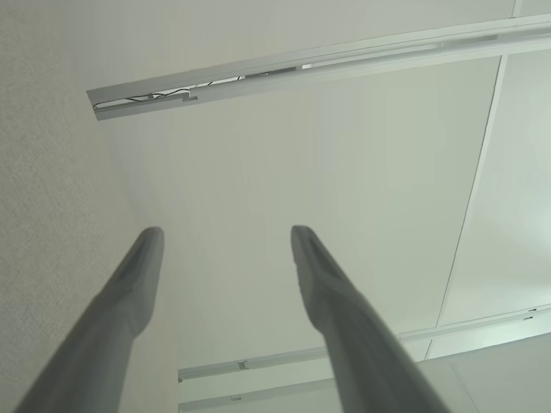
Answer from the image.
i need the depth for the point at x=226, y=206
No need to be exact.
67 cm
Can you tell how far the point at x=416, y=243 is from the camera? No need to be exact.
82 cm
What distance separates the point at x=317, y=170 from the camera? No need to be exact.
65 cm
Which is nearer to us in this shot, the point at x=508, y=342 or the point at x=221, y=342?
the point at x=221, y=342
